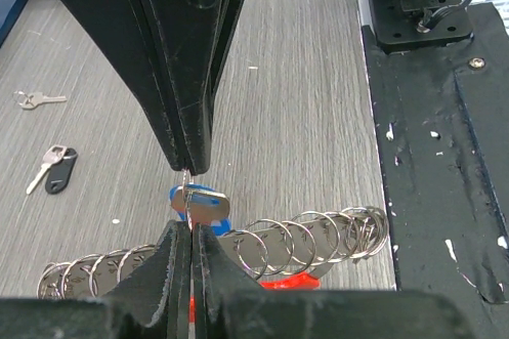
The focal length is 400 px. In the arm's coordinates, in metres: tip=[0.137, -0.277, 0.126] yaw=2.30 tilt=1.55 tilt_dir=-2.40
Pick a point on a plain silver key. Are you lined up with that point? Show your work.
Plain silver key: at (56, 152)
Going straight down, the gripper lands at: (246, 328)
Offset right in the image ≈ -0.158 m
Offset up in the image ≈ 0.169 m
Image right, in the arm's axes = (cos(yaw), sin(yaw)) = (cos(2.30), sin(2.30)) = (-0.666, 0.746)
Image up, in the arm's axes = (-sin(yaw), cos(yaw)) = (-0.746, -0.666)
Move = offset right × image right + offset up × image up = -0.158 × (-0.666, 0.746) + 0.169 × (-0.746, -0.666) = (-0.021, -0.230) m
Target = tip + move = (0.137, -0.277) + (-0.021, -0.230) = (0.116, -0.507) m
Distance to move = √((-0.021)² + (-0.230)²) = 0.231 m
Lined up (within 0.02 m)? 0.231 ≥ 0.02, so no
